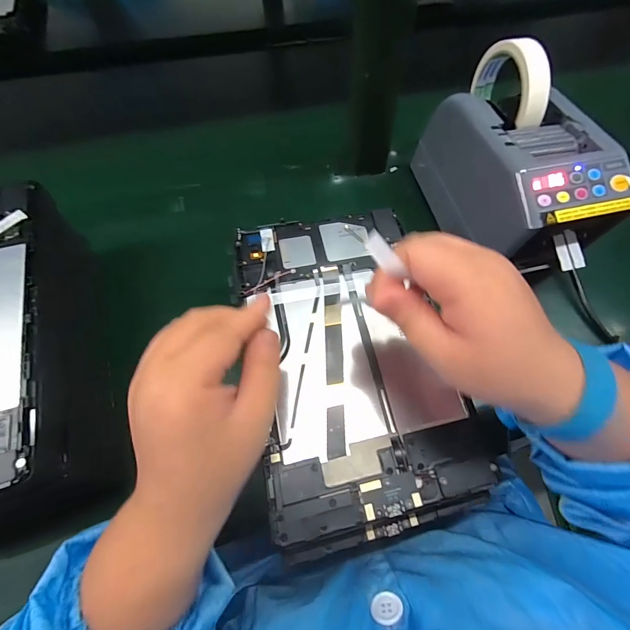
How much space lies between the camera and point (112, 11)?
1096mm

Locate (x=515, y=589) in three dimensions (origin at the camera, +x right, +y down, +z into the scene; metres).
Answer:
(0.114, 0.154, 0.191)

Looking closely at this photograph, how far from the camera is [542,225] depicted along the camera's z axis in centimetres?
25.8

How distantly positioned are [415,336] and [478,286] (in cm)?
4.0

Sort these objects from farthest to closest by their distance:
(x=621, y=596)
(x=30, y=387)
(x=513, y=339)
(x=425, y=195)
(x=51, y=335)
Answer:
1. (x=425, y=195)
2. (x=51, y=335)
3. (x=30, y=387)
4. (x=621, y=596)
5. (x=513, y=339)

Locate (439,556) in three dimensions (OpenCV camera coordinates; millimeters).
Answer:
(88, 168, 240)

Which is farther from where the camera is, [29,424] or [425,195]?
[425,195]

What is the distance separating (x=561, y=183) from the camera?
10.34 inches

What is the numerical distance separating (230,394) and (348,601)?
0.16 m

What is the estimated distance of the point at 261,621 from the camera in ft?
0.74

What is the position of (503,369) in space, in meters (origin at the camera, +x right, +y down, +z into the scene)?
(0.091, 0.026, 0.161)

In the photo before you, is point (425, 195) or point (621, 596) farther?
point (425, 195)

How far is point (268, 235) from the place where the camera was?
30.8cm

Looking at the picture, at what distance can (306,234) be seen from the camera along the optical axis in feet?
1.02

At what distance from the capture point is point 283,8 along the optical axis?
88.5 cm

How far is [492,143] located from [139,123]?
52.3cm

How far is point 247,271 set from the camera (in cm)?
29.3

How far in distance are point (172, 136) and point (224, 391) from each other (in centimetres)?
45.6

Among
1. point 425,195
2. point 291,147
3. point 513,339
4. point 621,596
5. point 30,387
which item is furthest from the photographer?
point 291,147

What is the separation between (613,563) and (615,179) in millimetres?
277

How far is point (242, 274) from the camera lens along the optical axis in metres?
0.29
